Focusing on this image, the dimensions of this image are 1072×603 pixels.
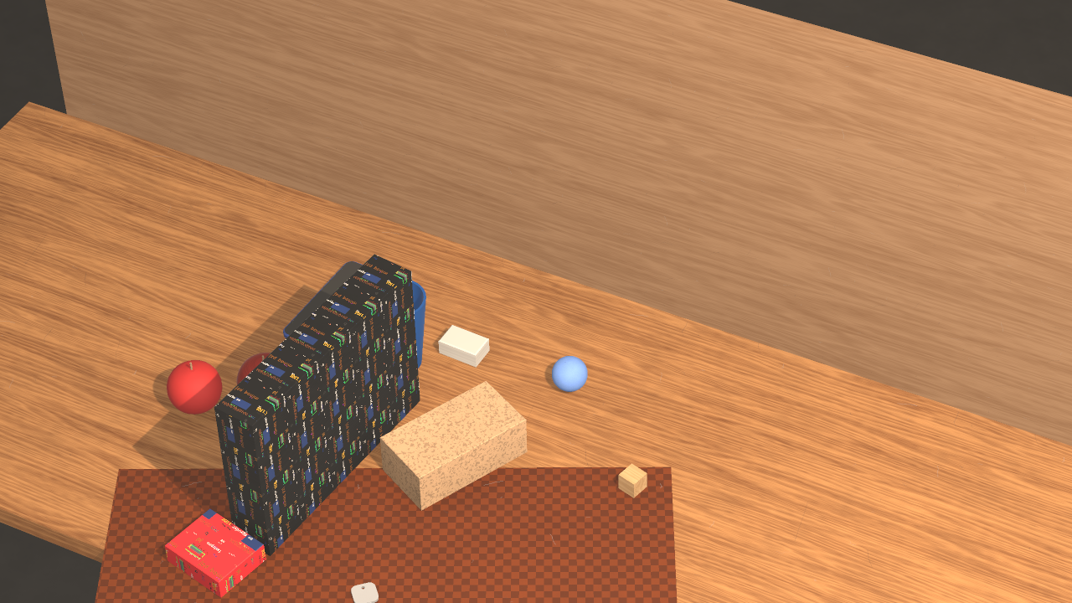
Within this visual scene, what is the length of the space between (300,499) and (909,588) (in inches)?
26.85

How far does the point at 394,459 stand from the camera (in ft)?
8.98

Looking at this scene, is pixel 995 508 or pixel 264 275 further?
pixel 264 275

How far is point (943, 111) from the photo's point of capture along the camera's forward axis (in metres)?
2.68

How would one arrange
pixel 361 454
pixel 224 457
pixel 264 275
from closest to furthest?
1. pixel 224 457
2. pixel 361 454
3. pixel 264 275

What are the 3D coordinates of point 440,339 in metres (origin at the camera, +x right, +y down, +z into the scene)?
(-0.116, 0.046, 2.907)

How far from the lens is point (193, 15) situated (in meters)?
3.15

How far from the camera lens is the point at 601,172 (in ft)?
9.80

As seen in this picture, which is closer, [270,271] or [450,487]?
[450,487]

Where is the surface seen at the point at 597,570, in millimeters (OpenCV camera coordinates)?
(68, 298, 2671)

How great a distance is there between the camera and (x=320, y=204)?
3122mm

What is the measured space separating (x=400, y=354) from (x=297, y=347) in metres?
0.18

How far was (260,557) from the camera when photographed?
2.68 metres

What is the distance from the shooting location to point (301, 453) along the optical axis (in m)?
2.66

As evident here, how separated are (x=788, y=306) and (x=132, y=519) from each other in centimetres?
84.5

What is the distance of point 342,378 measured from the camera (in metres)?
2.68

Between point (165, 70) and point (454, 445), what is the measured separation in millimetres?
807
